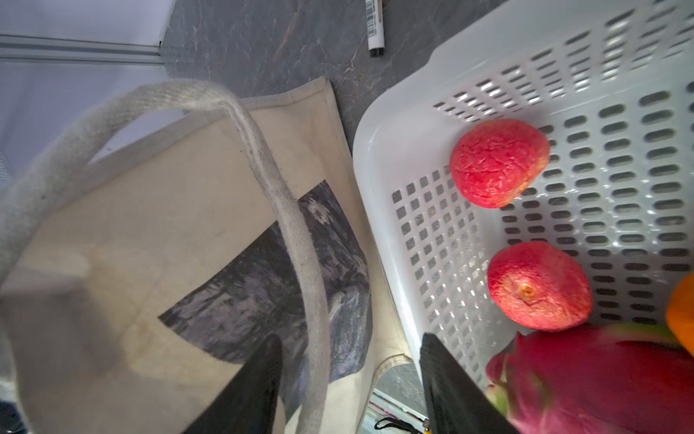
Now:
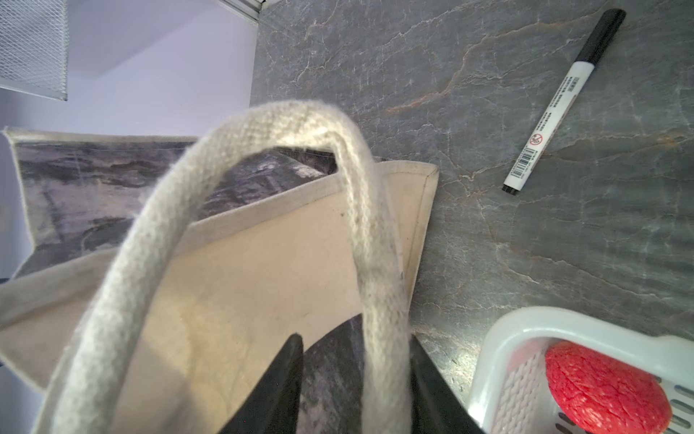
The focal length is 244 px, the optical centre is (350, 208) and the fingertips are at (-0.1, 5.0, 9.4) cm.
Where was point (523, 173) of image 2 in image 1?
[375, 28]
